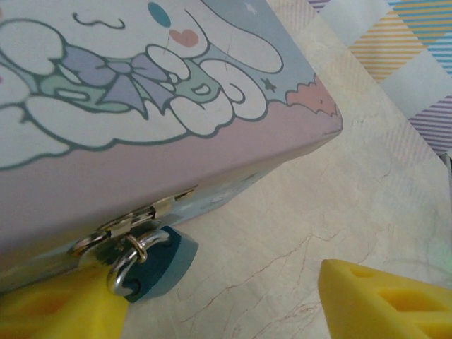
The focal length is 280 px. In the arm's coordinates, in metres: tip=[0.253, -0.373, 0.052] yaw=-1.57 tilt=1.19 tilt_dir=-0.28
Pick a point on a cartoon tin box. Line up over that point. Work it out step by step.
Cartoon tin box: at (141, 106)
Going straight down, the gripper lands at: (180, 295)
Gap right in the picture ≈ -0.047 m
Gap up in the picture ≈ 0.014 m
Picture right, in the arm's axes = (cos(yaw), sin(yaw)) = (cos(-1.57), sin(-1.57)) = (0.001, -1.000)
Picture up, in the arm's axes = (-sin(yaw), cos(yaw)) = (1.000, 0.001)
Move = gap right · picture right + gap up · picture up = -0.047 · (0.001, -1.000) + 0.014 · (1.000, 0.001) = (0.014, 0.047) m
Goal = tip + move = (0.253, -0.373) + (0.014, 0.047) = (0.267, -0.326) m
Distance to move = √(0.014² + 0.047²) = 0.049 m
Lined up before the move (within 0.02 m)? 0.049 ≥ 0.02, so no
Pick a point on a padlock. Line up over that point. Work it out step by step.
Padlock: at (159, 265)
Going straight down, the gripper lands at: (180, 295)
Gap right in the picture ≈ -0.021 m
Gap up in the picture ≈ 0.001 m
Picture right, in the arm's axes = (cos(yaw), sin(yaw)) = (cos(-1.57), sin(-1.57)) = (0.001, -1.000)
Picture up, in the arm's axes = (-sin(yaw), cos(yaw)) = (1.000, 0.001)
Move = gap right · picture right + gap up · picture up = -0.021 · (0.001, -1.000) + 0.001 · (1.000, 0.001) = (0.001, 0.021) m
Goal = tip + move = (0.253, -0.373) + (0.001, 0.021) = (0.254, -0.352) m
Distance to move = √(0.001² + 0.021²) = 0.021 m
Lined up before the move (within 0.02 m)? 0.021 ≥ 0.02, so no
